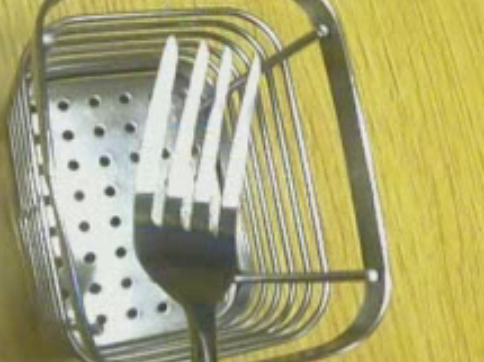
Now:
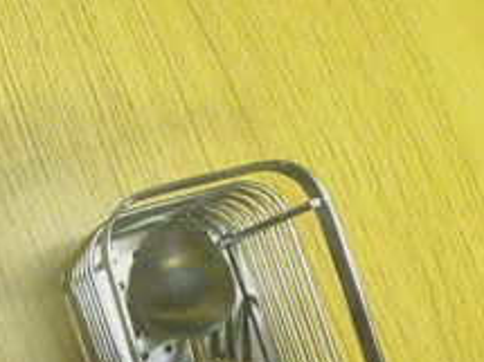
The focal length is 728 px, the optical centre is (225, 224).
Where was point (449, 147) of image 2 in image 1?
[476, 57]
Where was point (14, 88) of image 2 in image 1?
out of view
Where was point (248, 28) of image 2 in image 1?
out of view
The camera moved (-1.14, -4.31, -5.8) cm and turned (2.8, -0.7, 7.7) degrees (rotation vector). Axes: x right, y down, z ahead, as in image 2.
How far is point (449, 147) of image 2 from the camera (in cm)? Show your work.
Match in image 1: (476, 57)
Lens distortion: too large to triangulate
Depth by eye ≈ 39.1 cm
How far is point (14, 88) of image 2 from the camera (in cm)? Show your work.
Match in image 1: out of view, so can't triangulate
Depth by eye ≈ 31.3 cm
